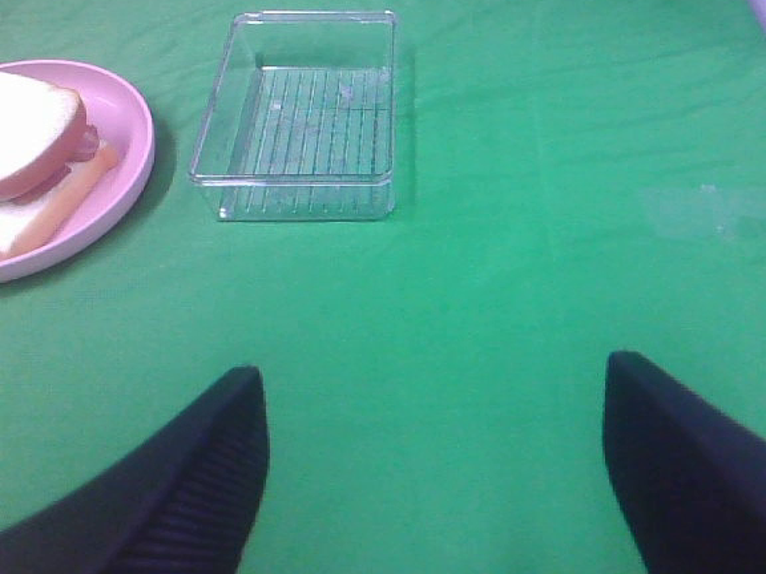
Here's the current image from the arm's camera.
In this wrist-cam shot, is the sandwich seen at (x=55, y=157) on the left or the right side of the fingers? left
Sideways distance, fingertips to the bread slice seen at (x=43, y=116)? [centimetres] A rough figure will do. left: 25 centimetres
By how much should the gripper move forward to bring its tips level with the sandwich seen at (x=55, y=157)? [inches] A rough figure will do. 13 inches
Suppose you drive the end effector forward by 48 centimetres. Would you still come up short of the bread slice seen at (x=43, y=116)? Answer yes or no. no
